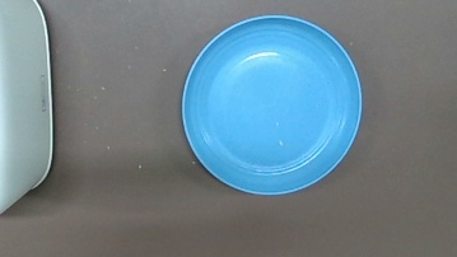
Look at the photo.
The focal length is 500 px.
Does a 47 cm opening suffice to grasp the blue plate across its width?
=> yep
